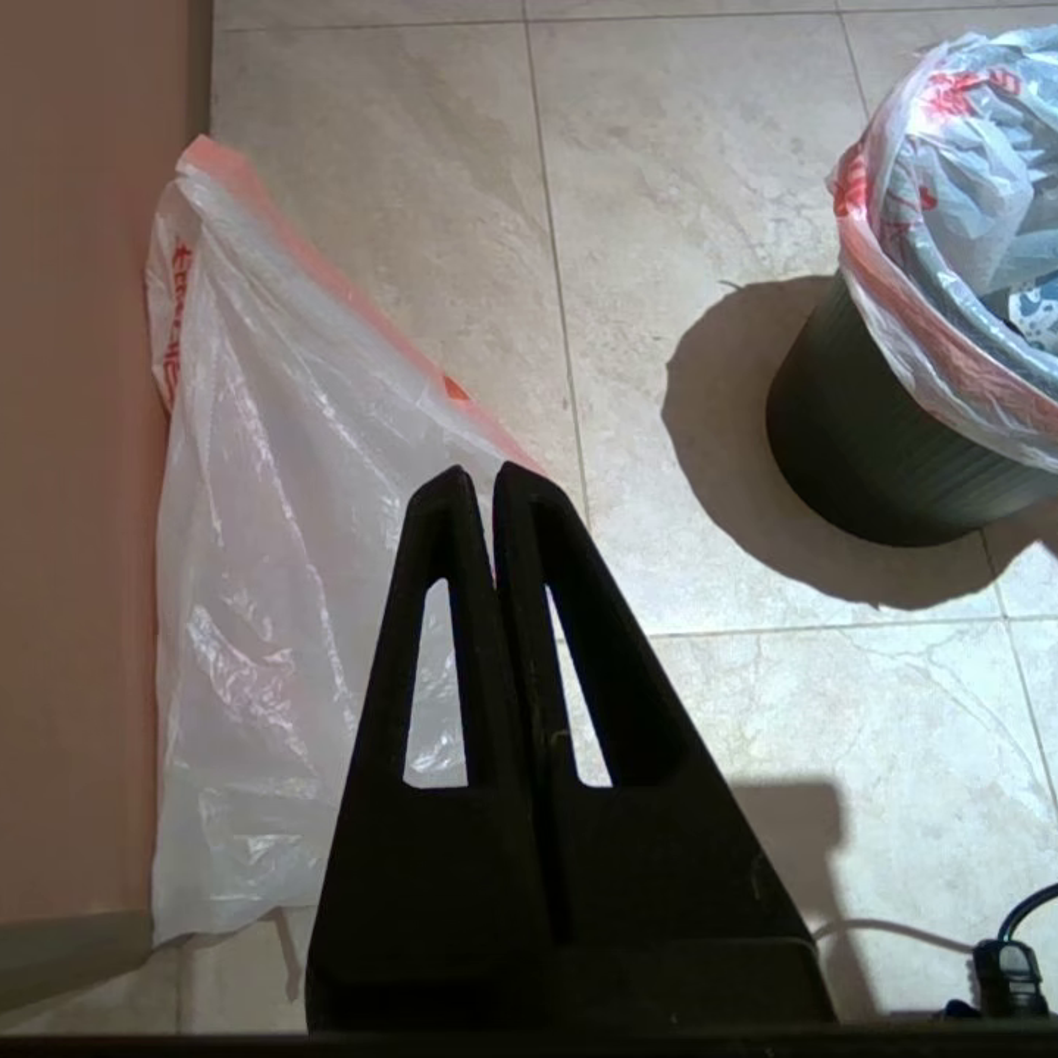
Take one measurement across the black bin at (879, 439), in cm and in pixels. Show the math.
True span: about 17.9 cm
Opposite edges: (784, 358), (984, 528)
Apparent span = sqrt((984 - 784)^2 + (528 - 358)^2) = 262 px
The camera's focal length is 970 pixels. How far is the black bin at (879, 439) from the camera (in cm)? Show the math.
Distance from the camera = focal length * true span / apparent span = 970 * 17.9 / 262 = 66.3 cm
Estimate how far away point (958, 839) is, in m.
0.67
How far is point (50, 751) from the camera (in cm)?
36.7
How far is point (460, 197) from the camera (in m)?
0.83
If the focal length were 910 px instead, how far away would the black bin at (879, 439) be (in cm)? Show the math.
Distance from the camera = focal length * true span / apparent span = 910 * 17.9 / 262 = 62.2 cm
